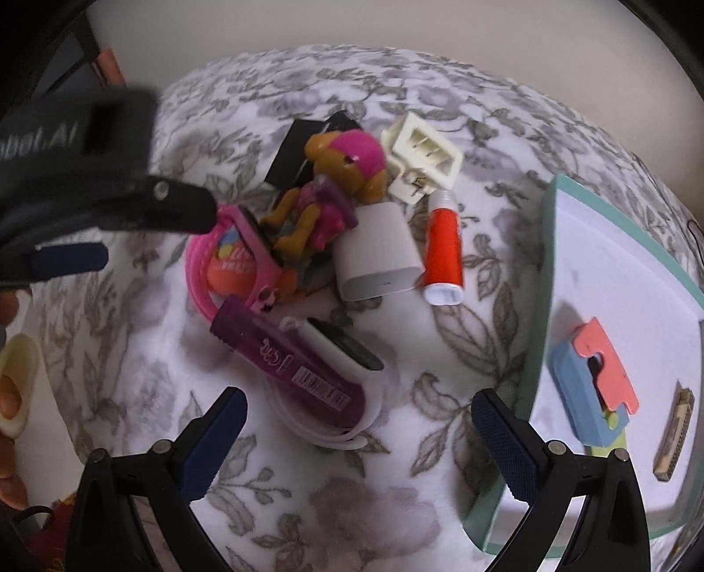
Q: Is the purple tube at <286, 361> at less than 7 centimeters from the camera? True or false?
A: false
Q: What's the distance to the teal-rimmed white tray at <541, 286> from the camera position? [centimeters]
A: 12.5 centimeters
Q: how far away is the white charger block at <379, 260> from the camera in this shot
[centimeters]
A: 12.2 centimeters
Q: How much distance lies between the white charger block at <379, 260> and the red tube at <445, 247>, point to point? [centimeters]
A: 3.4 centimeters
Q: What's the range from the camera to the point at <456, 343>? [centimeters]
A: 13.2 centimeters
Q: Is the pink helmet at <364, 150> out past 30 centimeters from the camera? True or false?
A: false
